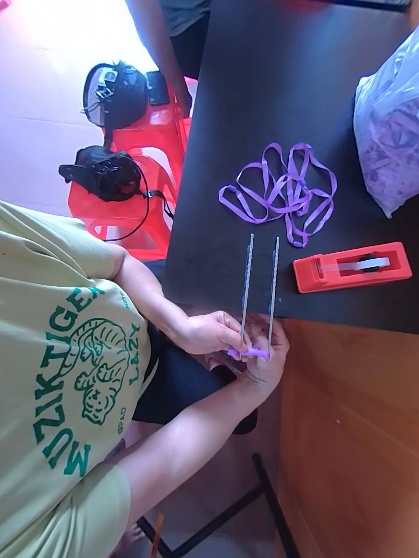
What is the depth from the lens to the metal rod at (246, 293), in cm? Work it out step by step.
Edges: (251, 233), (242, 337)
Actual size across the line of sight ≈ 18.7 cm
Size in the image = √((251 - 242)² + (337 - 233)²) = 104 px
Focal length ≈ 190 px
Distance = focal length × actual size / size in the image = 190 × 18.7 / 104 = 34.2 cm
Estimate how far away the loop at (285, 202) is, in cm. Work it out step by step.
Edges: (312, 147), (244, 220)
Actual size across the line of sight ≈ 19.8 cm
Size in the image = √((312 - 244)² + (220 - 147)²) = 100 px
Distance = focal length × actual size / size in the image = 190 × 19.8 / 100 = 37.6 cm
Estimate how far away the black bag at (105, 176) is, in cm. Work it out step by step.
Edges: (75, 161), (141, 193)
Actual size across the line of sight ≈ 24.4 cm
Size in the image = √((141 - 75)² + (193 - 161)²) = 73 px
Distance = focal length × actual size / size in the image = 190 × 24.4 / 73 = 63.5 cm
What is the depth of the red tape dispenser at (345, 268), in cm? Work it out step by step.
Edges: (295, 277), (408, 259)
Actual size across the line of sight ≈ 18.9 cm
Size in the image = √((408 - 295)² + (277 - 259)²) = 114 px
Distance = focal length × actual size / size in the image = 190 × 18.9 / 114 = 31.5 cm
